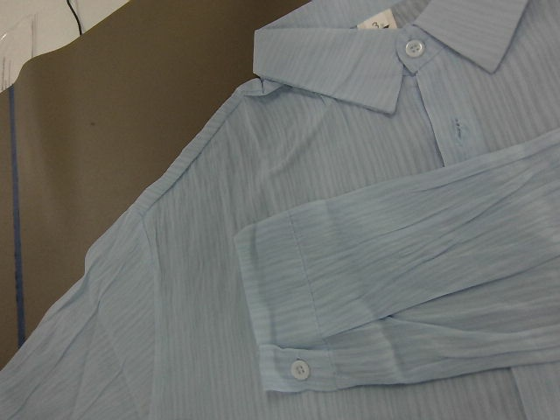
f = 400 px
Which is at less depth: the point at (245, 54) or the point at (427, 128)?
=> The point at (427, 128)
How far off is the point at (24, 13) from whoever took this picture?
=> 704 mm
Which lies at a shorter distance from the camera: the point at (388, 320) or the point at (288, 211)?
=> The point at (388, 320)
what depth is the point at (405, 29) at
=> 281 mm
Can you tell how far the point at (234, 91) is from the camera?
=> 337 mm
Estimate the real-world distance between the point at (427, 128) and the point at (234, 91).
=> 159 mm
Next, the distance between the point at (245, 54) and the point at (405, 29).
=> 132 mm
